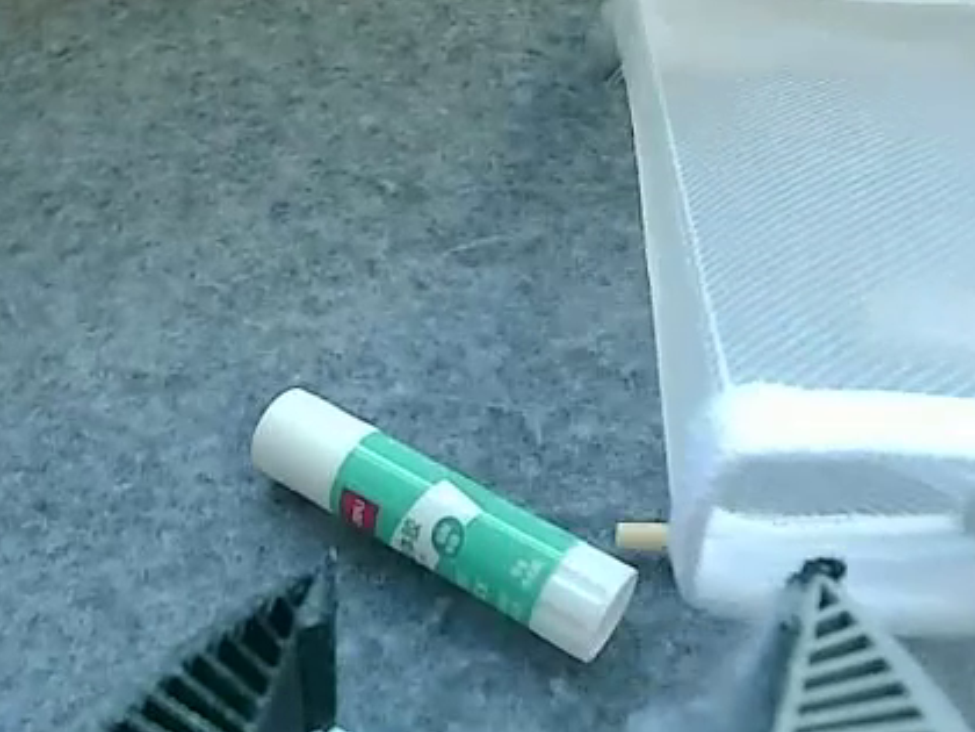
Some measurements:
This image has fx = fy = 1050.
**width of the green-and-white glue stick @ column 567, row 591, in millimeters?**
About 19 mm across.

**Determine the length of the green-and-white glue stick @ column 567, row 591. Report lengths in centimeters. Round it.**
Maybe 8 cm.

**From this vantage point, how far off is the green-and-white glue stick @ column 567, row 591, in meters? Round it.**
That's 0.19 m.

